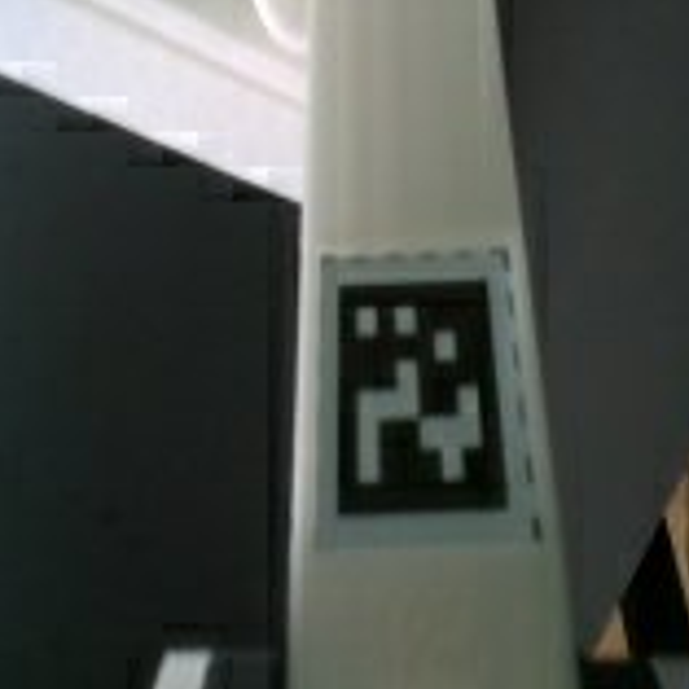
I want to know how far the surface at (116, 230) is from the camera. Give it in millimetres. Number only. 279
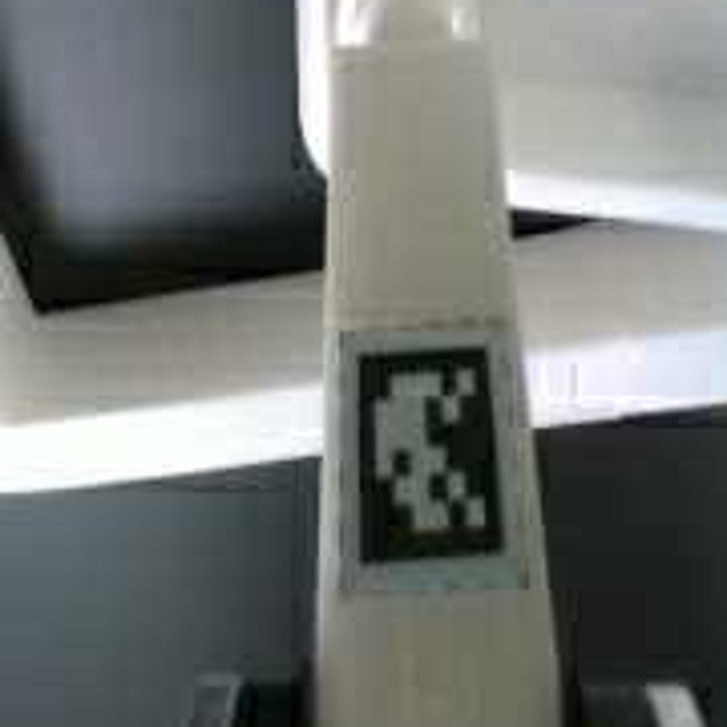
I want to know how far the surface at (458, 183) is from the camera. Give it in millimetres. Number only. 94
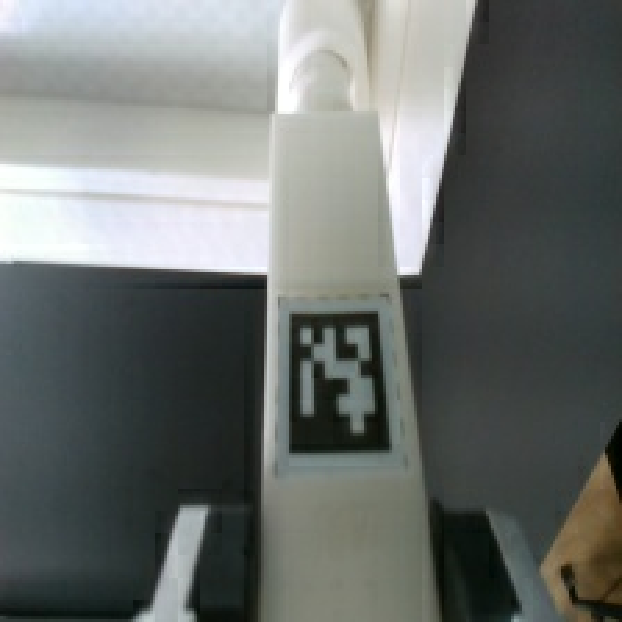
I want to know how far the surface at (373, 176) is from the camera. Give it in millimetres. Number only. 97
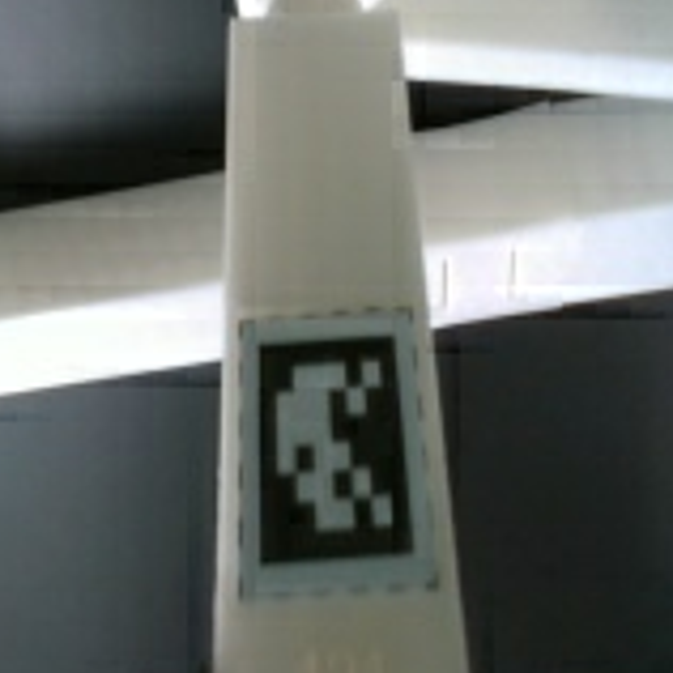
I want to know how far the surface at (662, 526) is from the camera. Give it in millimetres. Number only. 319
